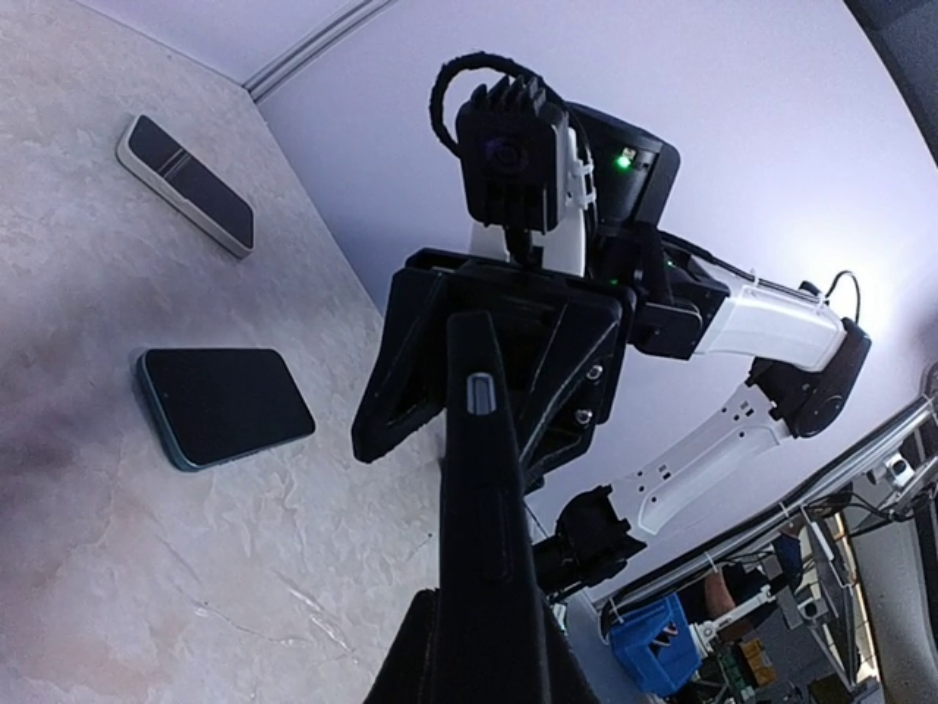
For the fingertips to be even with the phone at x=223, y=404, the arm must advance 18 cm.
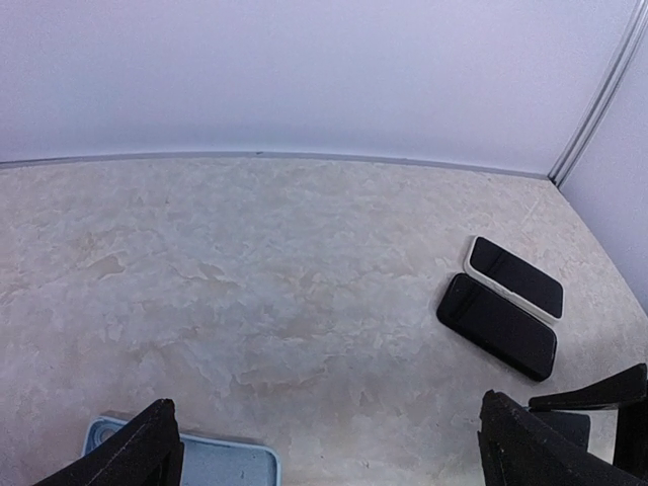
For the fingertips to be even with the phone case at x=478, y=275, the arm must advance 27 cm.
